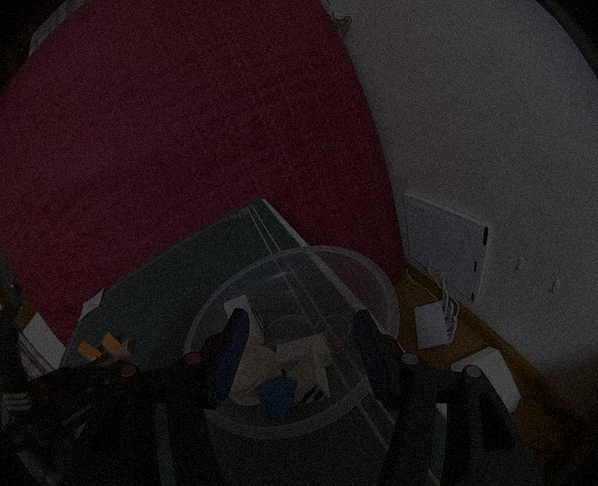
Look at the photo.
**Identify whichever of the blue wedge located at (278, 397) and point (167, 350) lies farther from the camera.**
point (167, 350)

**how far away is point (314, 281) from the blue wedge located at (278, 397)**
16.1 cm

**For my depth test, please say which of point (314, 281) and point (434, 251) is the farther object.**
point (434, 251)

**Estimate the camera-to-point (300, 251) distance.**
29.7 cm

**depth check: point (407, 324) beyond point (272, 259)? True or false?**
true

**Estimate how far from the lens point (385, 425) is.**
12.7 cm

